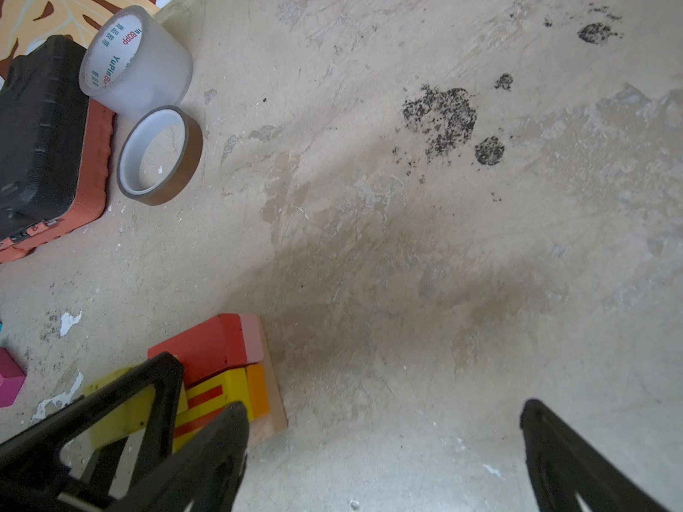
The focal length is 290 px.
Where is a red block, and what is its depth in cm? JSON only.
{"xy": [211, 350], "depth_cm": 16.5}
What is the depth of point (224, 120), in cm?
27.4
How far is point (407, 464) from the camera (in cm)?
16.3
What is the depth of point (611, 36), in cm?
18.0
